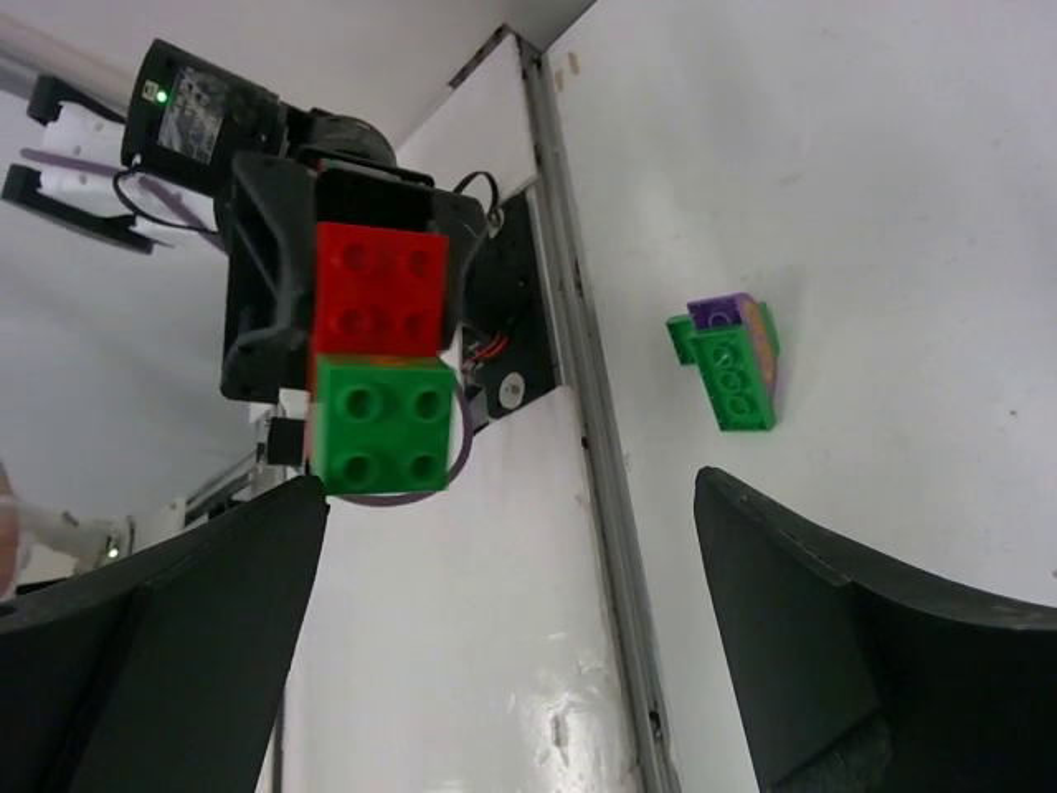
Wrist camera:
[request] Would the left-right distance between the green brick located at (732, 375) and the green lego located at (383, 408) start shrinking if the green brick located at (732, 375) rolled toward the right of the picture?
[reply] No.
[request] Is it true or false that the green brick located at (732, 375) lies on the side of the green lego located at (383, 408) opposite the right?
[reply] False.
